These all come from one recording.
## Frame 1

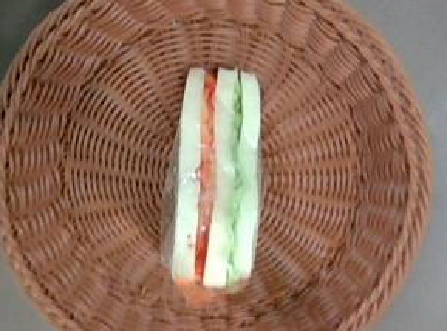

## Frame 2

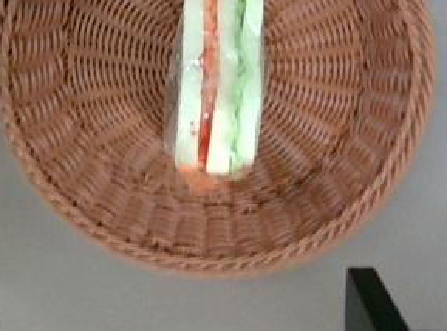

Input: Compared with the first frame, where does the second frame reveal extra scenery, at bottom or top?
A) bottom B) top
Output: A) bottom
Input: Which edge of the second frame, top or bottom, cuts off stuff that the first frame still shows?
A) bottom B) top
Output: B) top
